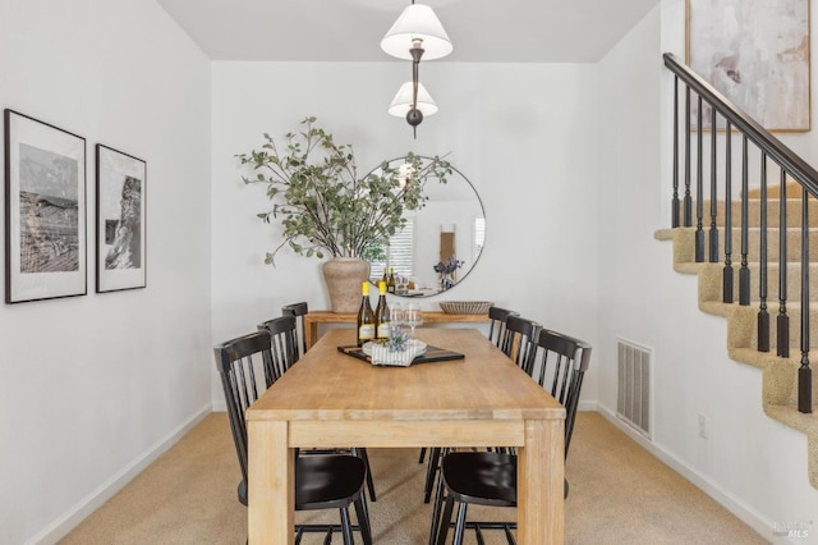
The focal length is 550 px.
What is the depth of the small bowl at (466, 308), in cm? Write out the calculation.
Opposite edges: (439, 305), (493, 305)
Actual size ≈ 39.2 cm
Size in pixels = 493 − 439 = 54 px
Distance from the camera = focal length × actual size ÷ size in pixels = 550 × 39.2 ÷ 54 = 399.3 cm
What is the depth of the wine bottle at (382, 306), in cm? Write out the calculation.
Opposite edges: (382, 280), (383, 340)
Actual size ≈ 28.1 cm
Size in pixels = √((383 − 382)² + (340 − 280)²) = 60 px
Distance from the camera = focal length × actual size ÷ size in pixels = 550 × 28.1 ÷ 60 = 257.6 cm
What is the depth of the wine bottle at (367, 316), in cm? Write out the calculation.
Opposite edges: (366, 280), (365, 342)
Actual size ≈ 29.5 cm
Size in pixels = √((366 − 365)² + (342 − 280)²) = 62 px
Distance from the camera = focal length × actual size ÷ size in pixels = 550 × 29.5 ÷ 62 = 261.7 cm
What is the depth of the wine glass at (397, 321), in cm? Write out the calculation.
Opposite edges: (398, 303), (395, 338)
Actual size ≈ 14.7 cm
Size in pixels = √((398 − 395)² + (338 − 303)²) = 35 px
Distance from the camera = focal length × actual size ÷ size in pixels = 550 × 14.7 ÷ 35 = 231.0 cm
